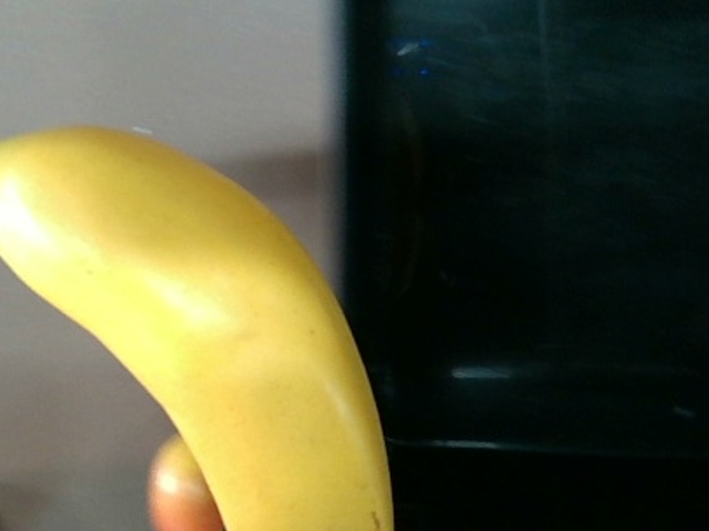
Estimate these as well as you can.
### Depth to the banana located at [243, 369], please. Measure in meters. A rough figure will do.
0.11

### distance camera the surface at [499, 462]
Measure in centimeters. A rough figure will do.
33

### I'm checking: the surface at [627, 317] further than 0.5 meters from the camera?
No

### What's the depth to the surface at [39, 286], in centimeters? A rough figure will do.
12

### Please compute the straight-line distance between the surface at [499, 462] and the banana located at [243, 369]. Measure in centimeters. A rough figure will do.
24

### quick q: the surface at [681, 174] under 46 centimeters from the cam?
Yes

